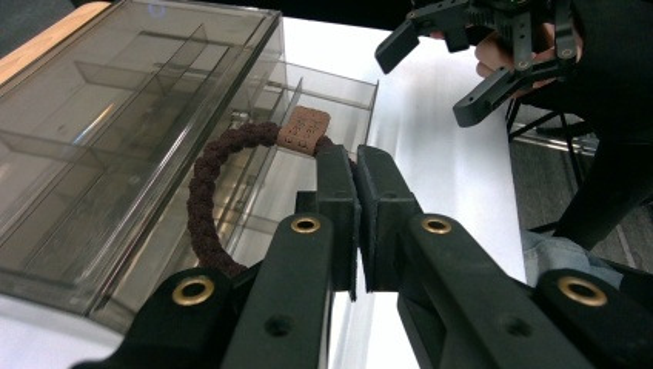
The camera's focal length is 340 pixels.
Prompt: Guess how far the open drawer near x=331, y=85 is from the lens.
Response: about 292 millimeters

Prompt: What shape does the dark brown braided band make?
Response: The braided band makes a curved loop.

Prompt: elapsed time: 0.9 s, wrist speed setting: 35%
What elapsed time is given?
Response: The elapsed time given is 0.9 s.

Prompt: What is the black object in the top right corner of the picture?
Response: It is another robotic gripper, with a hand behind it.

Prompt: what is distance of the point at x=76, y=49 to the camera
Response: about 245 millimeters

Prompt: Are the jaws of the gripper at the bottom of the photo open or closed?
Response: The gripper's jaws are closed or very nearly closed.

